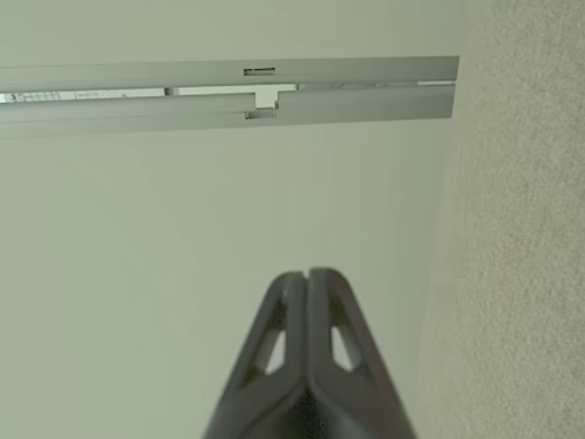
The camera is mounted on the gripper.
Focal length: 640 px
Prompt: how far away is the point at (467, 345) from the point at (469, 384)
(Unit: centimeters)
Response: 2.2 centimeters

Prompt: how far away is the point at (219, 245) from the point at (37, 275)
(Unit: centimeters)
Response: 22.3 centimeters

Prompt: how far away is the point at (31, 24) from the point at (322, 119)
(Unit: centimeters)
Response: 31.0 centimeters

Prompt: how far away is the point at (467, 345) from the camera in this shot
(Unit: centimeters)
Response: 36.7 centimeters

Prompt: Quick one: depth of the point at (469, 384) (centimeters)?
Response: 36.5 centimeters

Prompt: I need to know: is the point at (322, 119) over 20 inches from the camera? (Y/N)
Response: Y

